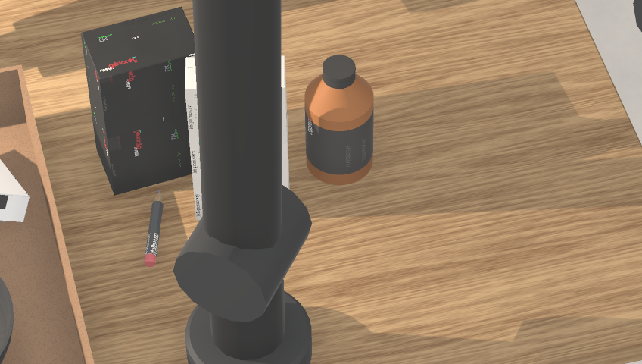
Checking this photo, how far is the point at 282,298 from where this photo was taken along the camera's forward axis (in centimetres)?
181.9

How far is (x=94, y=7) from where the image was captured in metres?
2.17

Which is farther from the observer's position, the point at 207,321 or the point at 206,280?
the point at 207,321

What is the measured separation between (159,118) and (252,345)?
248 mm

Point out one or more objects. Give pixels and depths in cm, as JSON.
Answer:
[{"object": "box", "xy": [140, 98], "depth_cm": 192.1}]

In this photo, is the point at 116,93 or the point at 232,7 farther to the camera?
the point at 116,93

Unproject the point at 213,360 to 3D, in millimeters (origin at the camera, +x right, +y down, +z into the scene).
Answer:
(-92, 152, 1842)

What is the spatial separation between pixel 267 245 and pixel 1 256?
0.33 metres

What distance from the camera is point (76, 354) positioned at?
1.89 m

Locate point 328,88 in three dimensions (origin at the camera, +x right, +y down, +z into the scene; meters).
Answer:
(0.007, -0.084, 1.941)

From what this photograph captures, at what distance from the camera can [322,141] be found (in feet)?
6.47

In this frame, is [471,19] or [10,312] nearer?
[10,312]

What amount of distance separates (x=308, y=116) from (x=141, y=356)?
269 millimetres

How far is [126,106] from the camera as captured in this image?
6.309ft

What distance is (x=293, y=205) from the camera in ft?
5.79

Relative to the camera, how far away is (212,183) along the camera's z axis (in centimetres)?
167.5

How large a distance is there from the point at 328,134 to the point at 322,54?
18.1 cm

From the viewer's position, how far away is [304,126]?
2.06 m
